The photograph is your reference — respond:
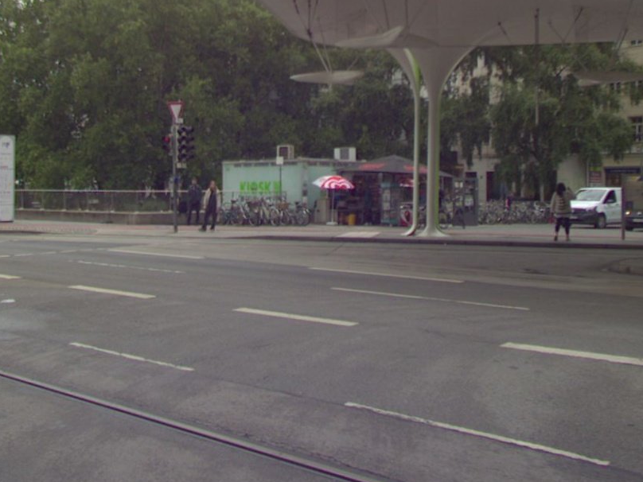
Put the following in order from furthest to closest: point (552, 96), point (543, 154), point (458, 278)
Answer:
point (543, 154)
point (552, 96)
point (458, 278)

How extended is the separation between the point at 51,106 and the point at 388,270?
2195 inches

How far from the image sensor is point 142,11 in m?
68.6

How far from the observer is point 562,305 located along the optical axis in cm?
1056

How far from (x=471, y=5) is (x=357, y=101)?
116 ft

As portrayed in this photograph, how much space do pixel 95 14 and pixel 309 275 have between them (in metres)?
53.5

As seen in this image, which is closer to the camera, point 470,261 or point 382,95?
point 470,261

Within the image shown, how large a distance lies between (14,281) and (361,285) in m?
5.14

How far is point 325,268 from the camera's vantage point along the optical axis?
15499 millimetres

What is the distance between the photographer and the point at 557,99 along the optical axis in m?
50.2

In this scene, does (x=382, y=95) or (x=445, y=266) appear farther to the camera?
(x=382, y=95)

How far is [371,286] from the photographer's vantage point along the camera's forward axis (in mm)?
12293

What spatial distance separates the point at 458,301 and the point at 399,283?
2.21 metres

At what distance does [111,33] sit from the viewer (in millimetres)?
61992

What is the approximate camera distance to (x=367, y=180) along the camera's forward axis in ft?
122

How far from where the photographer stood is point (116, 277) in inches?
492

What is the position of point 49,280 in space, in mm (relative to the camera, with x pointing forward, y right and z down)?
(11461, -3999, 575)

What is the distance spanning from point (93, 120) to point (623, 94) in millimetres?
46943

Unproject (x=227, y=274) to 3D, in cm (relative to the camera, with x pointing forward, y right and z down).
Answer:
(1373, -163, 55)

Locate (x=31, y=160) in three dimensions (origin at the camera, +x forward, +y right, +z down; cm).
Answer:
(6402, -2419, -648)

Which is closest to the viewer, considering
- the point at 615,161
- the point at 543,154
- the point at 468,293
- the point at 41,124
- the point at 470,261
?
the point at 468,293

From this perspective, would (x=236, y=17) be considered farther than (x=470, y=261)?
Yes

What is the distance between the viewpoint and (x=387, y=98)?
57.3 m
